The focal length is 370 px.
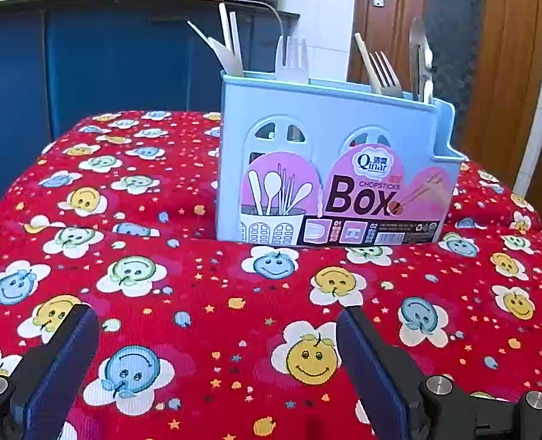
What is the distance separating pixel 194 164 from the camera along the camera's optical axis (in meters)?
0.35

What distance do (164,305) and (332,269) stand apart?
4.17 inches

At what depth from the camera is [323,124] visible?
0.22 meters

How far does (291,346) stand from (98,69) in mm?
744

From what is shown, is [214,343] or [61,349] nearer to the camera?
[61,349]

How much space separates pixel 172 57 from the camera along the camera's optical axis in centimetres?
89.5

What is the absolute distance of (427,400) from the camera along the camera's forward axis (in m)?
0.07

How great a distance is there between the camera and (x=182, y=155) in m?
0.37

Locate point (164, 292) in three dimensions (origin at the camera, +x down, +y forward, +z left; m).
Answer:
(0.041, 0.198, 0.058)

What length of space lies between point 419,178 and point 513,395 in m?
0.16

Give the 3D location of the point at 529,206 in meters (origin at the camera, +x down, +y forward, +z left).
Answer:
(-0.015, 0.381, -0.327)

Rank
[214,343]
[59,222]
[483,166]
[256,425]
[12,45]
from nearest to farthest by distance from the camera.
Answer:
[256,425]
[214,343]
[59,222]
[12,45]
[483,166]

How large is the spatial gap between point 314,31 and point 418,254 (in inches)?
59.95

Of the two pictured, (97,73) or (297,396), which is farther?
(97,73)

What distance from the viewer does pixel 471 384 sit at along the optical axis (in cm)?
15.9

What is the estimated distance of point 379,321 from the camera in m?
0.20

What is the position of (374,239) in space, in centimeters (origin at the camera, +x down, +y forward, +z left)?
(1.4, 27.0, -7.7)

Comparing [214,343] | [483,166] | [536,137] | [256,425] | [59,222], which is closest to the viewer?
[256,425]

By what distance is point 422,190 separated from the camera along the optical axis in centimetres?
26.0

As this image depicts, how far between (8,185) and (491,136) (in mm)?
1689

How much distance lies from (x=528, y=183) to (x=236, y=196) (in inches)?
61.01

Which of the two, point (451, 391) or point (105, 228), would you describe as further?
point (105, 228)

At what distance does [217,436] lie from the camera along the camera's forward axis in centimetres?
13.0
